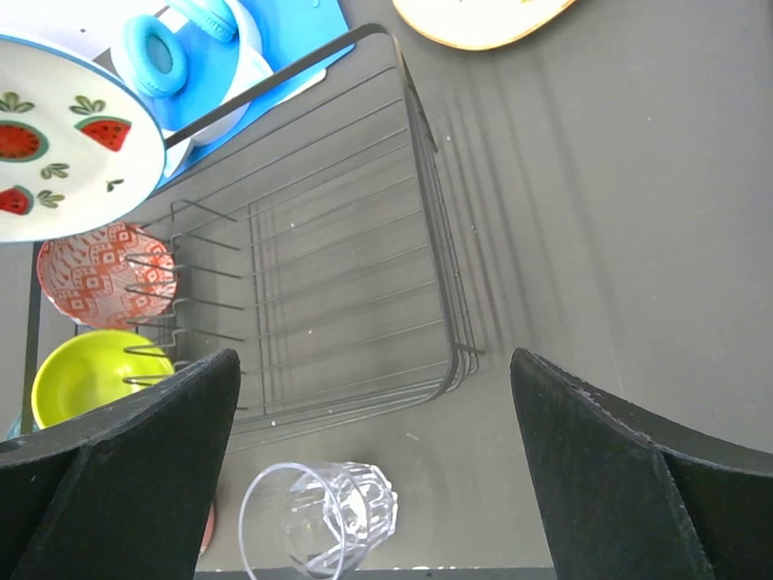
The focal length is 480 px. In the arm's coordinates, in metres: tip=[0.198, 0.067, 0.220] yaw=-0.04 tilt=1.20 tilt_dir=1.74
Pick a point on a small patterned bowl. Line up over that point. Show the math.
Small patterned bowl: pixel (87, 272)
Spot straight below the gripper: (522, 394)
Offset right in the image ≈ -0.395 m
Offset up in the image ≈ 0.124 m
Image right, in the arm's axes = (cos(yaw), sin(yaw)) = (cos(-0.04), sin(-0.04)) = (0.999, -0.040)
Image up, in the arm's axes = (-sin(yaw), cos(yaw)) = (0.040, 0.999)
Move = offset right × image right + offset up × image up = -0.395 × (0.999, -0.040) + 0.124 × (0.040, 0.999) = (-0.390, 0.140) m
New position = tip + move = (0.198, 0.067) + (-0.390, 0.140) = (-0.192, 0.207) m
Length of the move = √((-0.390)² + 0.140²) = 0.414 m
Lined up already (within 0.02 m)? 0.414 ≥ 0.02, so no
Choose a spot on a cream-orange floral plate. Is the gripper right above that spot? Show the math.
Cream-orange floral plate: pixel (81, 141)
Spot straight below the gripper: (522, 394)
Offset right in the image ≈ -0.263 m
Offset up in the image ≈ 0.178 m
Image right, in the arm's axes = (cos(yaw), sin(yaw)) = (cos(-0.04), sin(-0.04)) = (0.999, -0.040)
Image up, in the arm's axes = (-sin(yaw), cos(yaw)) = (0.040, 0.999)
Move = offset right × image right + offset up × image up = -0.263 × (0.999, -0.040) + 0.178 × (0.040, 0.999) = (-0.256, 0.188) m
New position = tip + move = (0.198, 0.067) + (-0.256, 0.188) = (-0.058, 0.255) m
Length of the move = √((-0.256)² + 0.188²) = 0.318 m
Lined up (within 0.02 m)? 0.318 ≥ 0.02, so no
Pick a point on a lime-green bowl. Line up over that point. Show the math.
Lime-green bowl: pixel (79, 380)
Spot straight below the gripper: (522, 394)
Offset right in the image ≈ -0.366 m
Offset up in the image ≈ 0.016 m
Image right, in the arm's axes = (cos(yaw), sin(yaw)) = (cos(-0.04), sin(-0.04)) = (0.999, -0.040)
Image up, in the arm's axes = (-sin(yaw), cos(yaw)) = (0.040, 0.999)
Move = offset right × image right + offset up × image up = -0.366 × (0.999, -0.040) + 0.016 × (0.040, 0.999) = (-0.365, 0.031) m
New position = tip + move = (0.198, 0.067) + (-0.365, 0.031) = (-0.167, 0.098) m
Length of the move = √((-0.365)² + 0.031²) = 0.366 m
Lined up already (within 0.02 m)? 0.366 ≥ 0.02, so no
